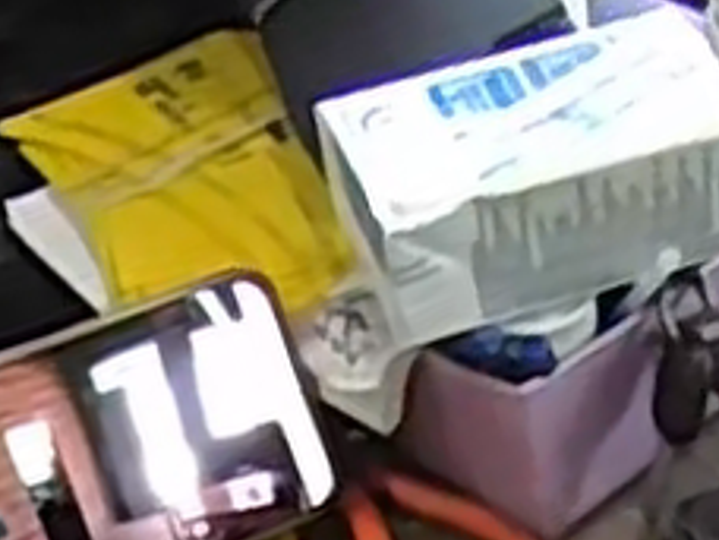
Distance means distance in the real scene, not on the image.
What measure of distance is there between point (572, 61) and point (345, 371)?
108 mm

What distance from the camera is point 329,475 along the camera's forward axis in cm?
57.4

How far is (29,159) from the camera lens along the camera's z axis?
64.8 centimetres

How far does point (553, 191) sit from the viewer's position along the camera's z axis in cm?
51.2

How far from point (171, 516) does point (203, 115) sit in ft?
0.475

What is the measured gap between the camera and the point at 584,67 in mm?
544

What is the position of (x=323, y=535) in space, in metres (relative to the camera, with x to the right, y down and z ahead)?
(-0.011, 0.078, 0.581)

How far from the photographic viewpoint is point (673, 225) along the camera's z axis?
0.527m

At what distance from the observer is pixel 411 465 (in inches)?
23.11

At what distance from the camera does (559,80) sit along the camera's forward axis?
21.31 inches

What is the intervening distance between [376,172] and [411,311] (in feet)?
0.122

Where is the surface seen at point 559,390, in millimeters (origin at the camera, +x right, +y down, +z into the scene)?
(54, 33, 538)

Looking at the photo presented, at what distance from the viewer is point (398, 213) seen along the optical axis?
0.506m

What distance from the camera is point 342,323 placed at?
571 mm

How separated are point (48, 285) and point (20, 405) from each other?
0.068 meters

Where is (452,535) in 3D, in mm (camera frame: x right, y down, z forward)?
(27, 78, 580)

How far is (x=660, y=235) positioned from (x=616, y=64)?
0.050 meters

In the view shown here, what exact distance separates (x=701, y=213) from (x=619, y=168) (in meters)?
0.030
